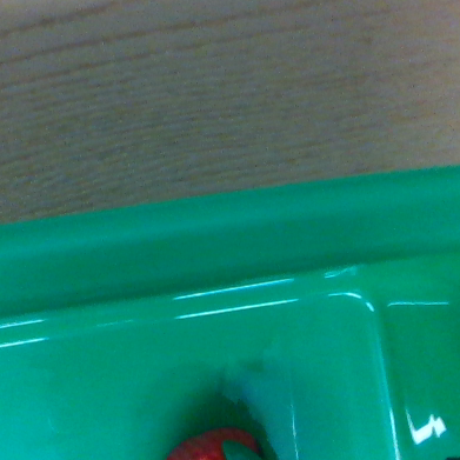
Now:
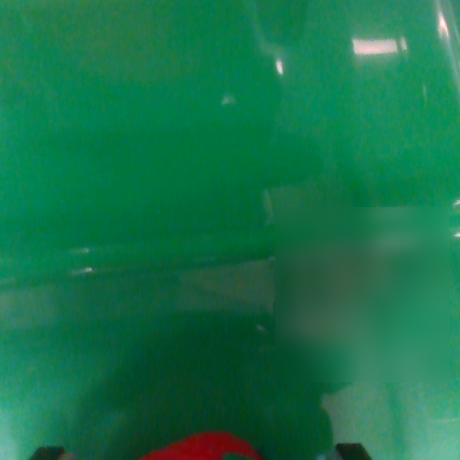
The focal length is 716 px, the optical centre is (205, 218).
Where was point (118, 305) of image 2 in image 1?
[118, 347]
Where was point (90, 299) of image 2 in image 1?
[99, 344]
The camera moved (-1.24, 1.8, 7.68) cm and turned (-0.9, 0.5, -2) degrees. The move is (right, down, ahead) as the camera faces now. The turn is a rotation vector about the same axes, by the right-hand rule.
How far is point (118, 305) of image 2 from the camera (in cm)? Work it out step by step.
Same point in image 1: (118, 347)
Lens distortion: small
Without the rotation = (118, 347) rotated by (0.9, -0.5, 2) degrees = (108, 332)
Shift in y = 332 - 305 = 27 px
Pixels from centre = 332 - 218 = 114 px
Depth = (focal length * move down - pixels from centre * move ahead) / shift = (716 * 1.8 - 114 * 7.68) / 27 = (1288.8 - 875.52) / 27 = 413.28 / 27 = 15.3 cm
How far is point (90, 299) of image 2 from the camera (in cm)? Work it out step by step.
Same point in image 1: (99, 344)
Lens distortion: small
Without the rotation = (99, 344) rotated by (0.9, -0.5, 2) degrees = (89, 329)
Shift in y = 329 - 299 = 30 px
Pixels from centre = 329 - 218 = 111 px
Depth = (focal length * move down - pixels from centre * move ahead) / shift = (716 * 1.8 - 111 * 7.68) / 30 = (1288.8 - 852.48) / 30 = 436.32 / 30 = 14.5 cm
